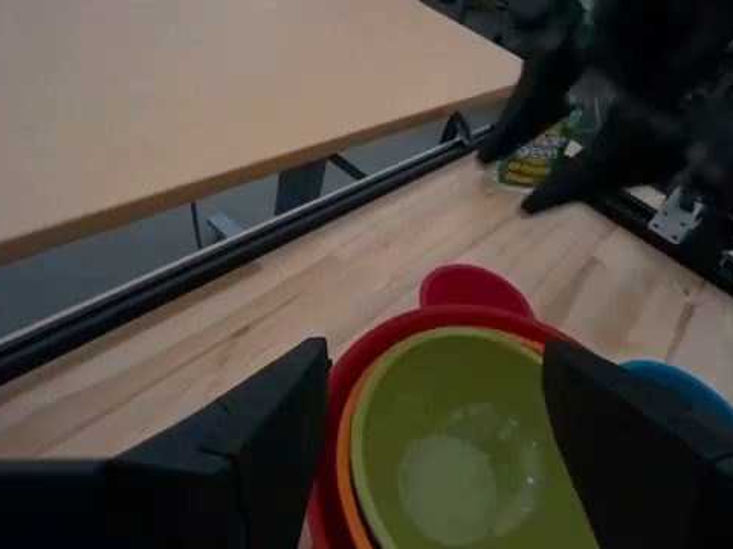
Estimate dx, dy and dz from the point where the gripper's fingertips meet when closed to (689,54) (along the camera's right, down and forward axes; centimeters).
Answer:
(15.1, -13.6, 13.7)

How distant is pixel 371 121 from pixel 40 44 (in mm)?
423

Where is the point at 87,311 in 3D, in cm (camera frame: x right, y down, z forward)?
(-22.6, 3.1, 41.7)

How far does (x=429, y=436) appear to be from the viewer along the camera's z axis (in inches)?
15.09

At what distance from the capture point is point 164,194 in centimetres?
51.1

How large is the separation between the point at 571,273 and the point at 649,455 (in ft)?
2.047

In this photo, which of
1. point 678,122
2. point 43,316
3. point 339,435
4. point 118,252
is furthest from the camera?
point 118,252

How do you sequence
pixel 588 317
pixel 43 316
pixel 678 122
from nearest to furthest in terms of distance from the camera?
1. pixel 678 122
2. pixel 43 316
3. pixel 588 317

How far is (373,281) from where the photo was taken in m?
0.543

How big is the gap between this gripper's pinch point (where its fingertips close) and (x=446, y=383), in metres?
0.287

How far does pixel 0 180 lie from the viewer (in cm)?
46.4

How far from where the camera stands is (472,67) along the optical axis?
0.982 m

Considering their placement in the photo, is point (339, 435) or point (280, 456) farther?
point (339, 435)

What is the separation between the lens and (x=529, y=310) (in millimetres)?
482

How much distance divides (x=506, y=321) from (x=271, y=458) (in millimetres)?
357

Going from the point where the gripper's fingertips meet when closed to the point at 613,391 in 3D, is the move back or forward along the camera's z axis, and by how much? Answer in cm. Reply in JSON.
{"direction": "back", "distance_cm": 3.1}

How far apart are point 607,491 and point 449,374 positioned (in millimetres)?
309

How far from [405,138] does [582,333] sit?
1.355ft

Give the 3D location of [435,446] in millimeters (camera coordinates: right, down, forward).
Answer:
(55, 134, 382)

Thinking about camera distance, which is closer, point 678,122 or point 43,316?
point 678,122

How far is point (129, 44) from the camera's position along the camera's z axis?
0.697 m

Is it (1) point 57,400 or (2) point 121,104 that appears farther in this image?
(2) point 121,104

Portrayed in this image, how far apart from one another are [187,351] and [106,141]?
26.4cm

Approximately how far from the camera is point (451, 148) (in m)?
0.785

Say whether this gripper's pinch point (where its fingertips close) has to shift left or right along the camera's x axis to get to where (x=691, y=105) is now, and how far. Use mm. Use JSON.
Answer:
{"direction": "right", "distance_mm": 141}

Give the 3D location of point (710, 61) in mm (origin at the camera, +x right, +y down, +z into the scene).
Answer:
(179, -111, 243)

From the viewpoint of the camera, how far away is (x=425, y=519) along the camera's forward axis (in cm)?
34.6
